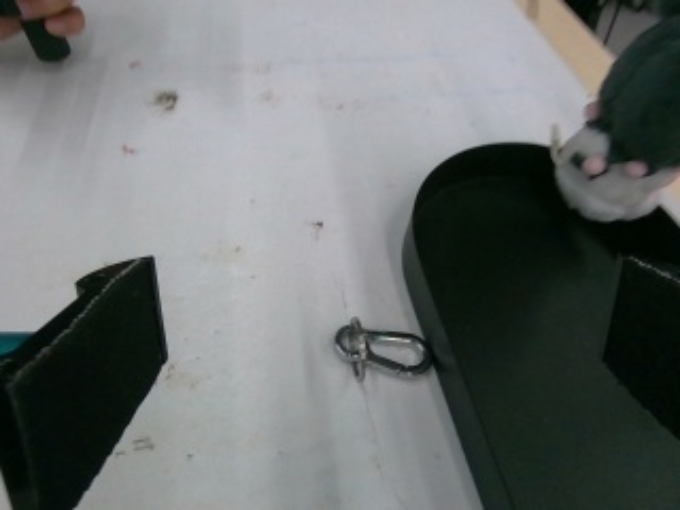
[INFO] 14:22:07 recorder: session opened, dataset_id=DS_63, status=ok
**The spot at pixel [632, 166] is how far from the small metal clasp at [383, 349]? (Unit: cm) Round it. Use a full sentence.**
The straight-line distance between the small metal clasp at [383, 349] and the spot at pixel [632, 166] is 15 cm.

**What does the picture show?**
A metal clip lies on a stained white surface beside a black tray with a plush toy at its far edge, between two dark gripper fingers.

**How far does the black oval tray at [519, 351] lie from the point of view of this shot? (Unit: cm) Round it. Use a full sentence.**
The black oval tray at [519, 351] is at a depth of 24 cm.

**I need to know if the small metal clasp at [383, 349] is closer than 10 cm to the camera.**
no

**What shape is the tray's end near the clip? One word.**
Rounded

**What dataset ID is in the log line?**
DS_63

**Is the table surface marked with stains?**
Yes, it has small stains.

